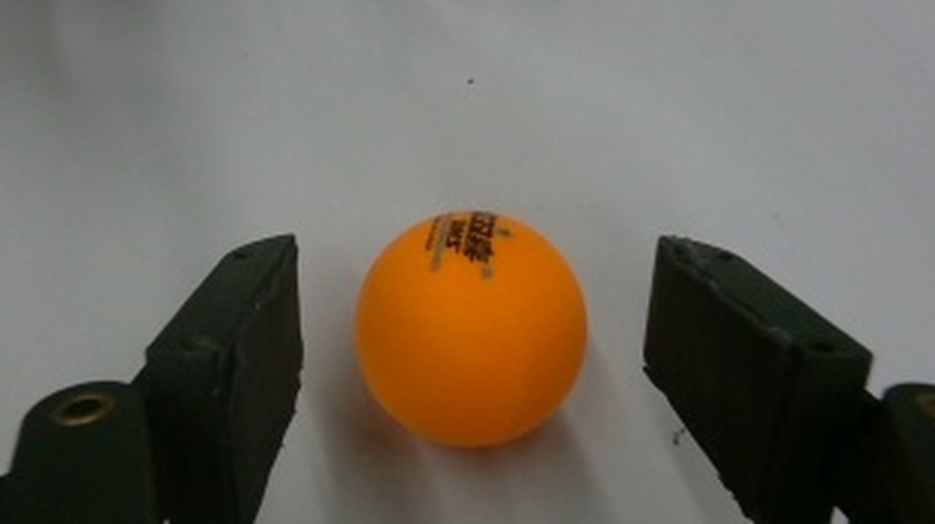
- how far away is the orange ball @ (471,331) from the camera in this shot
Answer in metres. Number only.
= 0.095
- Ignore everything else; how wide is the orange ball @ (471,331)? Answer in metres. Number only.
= 0.037
